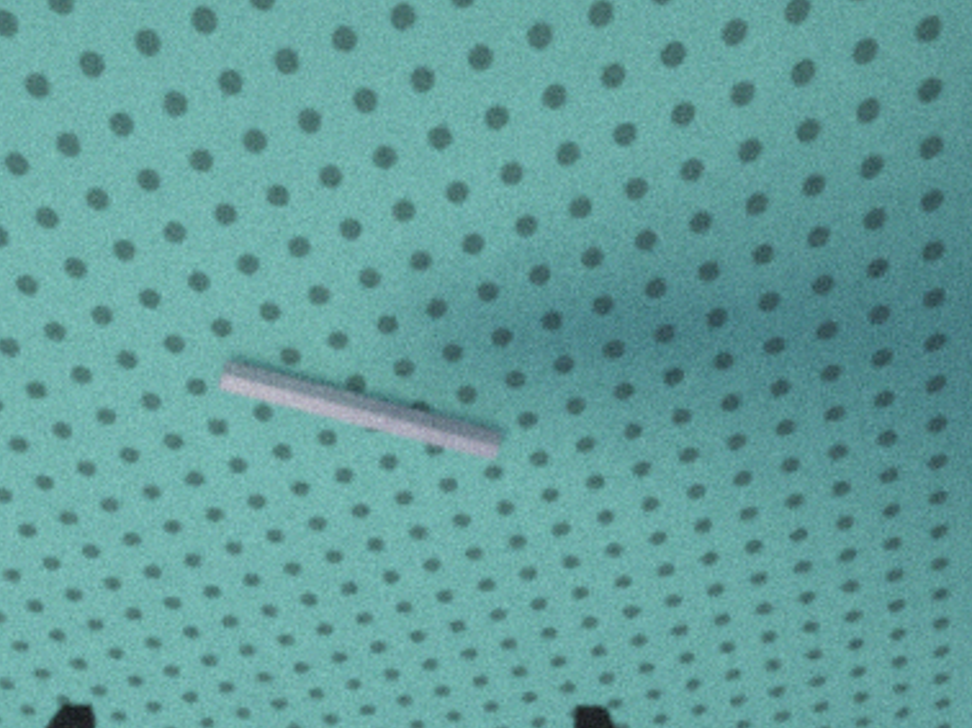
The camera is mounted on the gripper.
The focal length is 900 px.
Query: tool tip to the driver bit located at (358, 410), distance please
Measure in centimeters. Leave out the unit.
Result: 11.8
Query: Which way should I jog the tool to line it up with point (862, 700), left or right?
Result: right
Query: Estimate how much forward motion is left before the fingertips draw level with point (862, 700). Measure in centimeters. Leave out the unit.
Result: 13.2
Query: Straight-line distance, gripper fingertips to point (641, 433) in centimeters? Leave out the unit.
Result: 15.0
